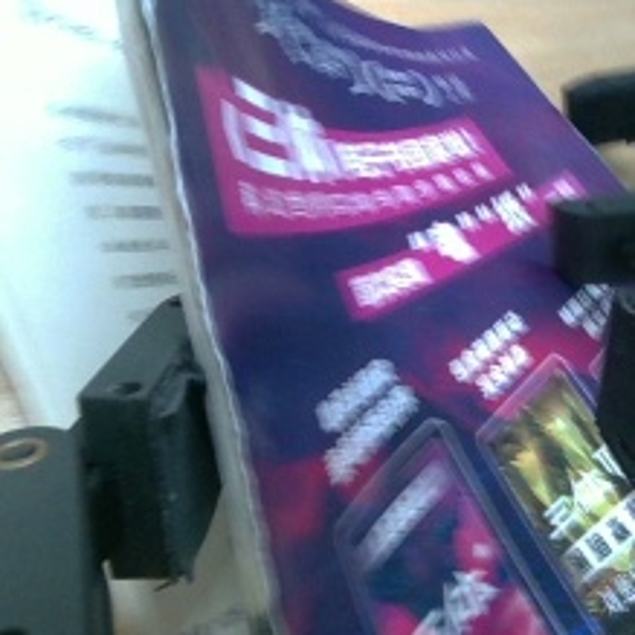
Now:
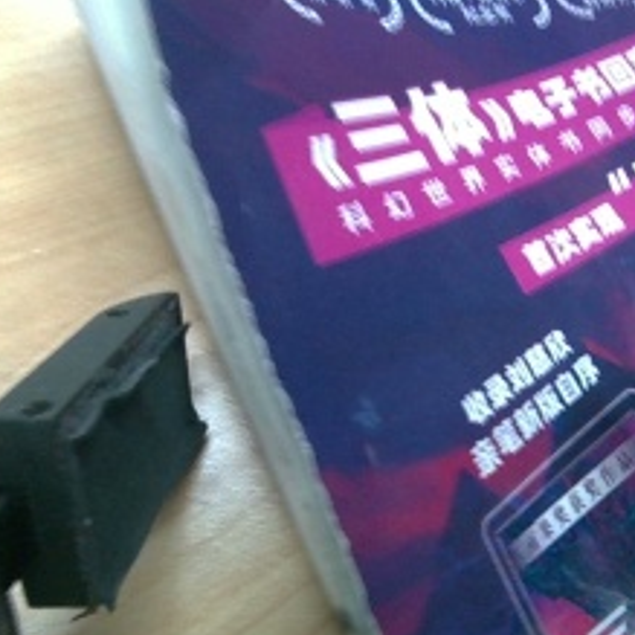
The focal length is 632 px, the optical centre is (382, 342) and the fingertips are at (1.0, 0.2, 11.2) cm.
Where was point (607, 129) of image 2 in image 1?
[407, 197]
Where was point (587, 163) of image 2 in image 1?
[393, 222]
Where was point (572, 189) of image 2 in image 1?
[384, 240]
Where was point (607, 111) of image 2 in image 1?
[406, 182]
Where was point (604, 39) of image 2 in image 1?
[403, 122]
